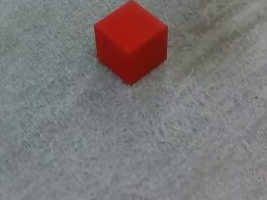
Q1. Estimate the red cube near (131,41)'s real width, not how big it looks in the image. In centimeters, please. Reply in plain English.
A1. 5.5 cm or so.

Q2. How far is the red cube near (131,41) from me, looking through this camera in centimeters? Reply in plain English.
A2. Approximately 42.0 cm.

